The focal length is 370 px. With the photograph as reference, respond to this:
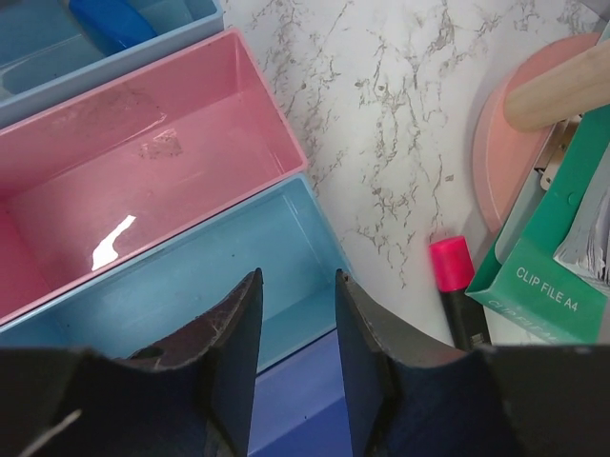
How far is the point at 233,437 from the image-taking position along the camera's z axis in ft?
0.27

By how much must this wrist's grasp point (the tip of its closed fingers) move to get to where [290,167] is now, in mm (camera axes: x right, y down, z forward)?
(-5, -56, 62)

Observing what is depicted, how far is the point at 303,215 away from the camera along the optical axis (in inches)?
9.57

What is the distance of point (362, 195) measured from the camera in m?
0.26

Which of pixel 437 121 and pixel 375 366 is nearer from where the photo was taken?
pixel 375 366

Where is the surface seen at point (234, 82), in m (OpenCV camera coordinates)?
(-0.041, -0.089, 0.224)

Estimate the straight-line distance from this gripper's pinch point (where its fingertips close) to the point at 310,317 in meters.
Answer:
0.06

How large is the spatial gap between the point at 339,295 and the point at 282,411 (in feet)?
0.49

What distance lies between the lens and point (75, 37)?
0.23 metres

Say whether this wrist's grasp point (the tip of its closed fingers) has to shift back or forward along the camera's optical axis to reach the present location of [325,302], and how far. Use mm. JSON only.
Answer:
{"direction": "forward", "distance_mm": 68}

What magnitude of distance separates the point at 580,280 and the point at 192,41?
0.866 ft

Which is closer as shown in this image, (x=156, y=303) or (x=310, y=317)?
(x=310, y=317)

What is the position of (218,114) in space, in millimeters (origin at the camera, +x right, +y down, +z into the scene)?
(-54, -74, 239)

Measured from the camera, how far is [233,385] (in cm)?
8.2

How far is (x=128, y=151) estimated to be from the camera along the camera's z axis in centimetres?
23.0

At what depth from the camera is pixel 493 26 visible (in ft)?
0.90

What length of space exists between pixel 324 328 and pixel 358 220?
0.10 meters

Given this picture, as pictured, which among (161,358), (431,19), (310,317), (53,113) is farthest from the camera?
(431,19)

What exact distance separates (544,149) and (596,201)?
0.04 m

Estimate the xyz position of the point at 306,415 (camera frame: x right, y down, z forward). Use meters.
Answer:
(0.002, 0.124, 0.247)

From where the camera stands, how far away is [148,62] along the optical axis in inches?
6.68

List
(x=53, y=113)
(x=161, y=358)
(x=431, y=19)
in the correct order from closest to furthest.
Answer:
1. (x=161, y=358)
2. (x=53, y=113)
3. (x=431, y=19)

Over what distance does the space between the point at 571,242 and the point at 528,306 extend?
0.152ft

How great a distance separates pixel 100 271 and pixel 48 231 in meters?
0.09

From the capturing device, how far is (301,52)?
25.0 cm

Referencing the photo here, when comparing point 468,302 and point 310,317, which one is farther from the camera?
point 468,302

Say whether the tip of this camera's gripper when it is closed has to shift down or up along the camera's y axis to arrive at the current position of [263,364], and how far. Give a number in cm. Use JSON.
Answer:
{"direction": "down", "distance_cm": 4.2}
